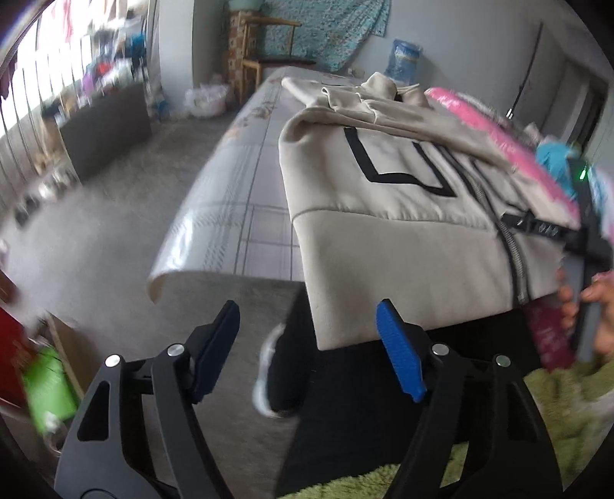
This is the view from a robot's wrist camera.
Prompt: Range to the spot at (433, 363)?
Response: Roughly 67 mm

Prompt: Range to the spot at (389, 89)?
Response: Roughly 428 mm

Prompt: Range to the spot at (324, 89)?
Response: Roughly 349 mm

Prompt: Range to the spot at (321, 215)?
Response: Roughly 165 mm

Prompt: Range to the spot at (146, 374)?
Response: Roughly 59 mm

